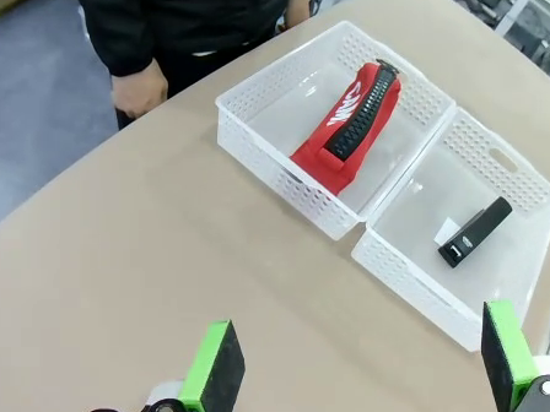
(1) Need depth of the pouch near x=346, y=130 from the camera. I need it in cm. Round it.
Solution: 48 cm.
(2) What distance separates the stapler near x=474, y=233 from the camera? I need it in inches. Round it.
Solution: 21 in.
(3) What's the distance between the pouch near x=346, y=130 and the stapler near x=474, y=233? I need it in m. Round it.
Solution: 0.21 m.
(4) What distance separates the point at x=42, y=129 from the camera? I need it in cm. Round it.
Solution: 151 cm.
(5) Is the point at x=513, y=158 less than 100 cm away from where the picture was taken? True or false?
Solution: True.
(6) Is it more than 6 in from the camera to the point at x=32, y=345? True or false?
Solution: True.
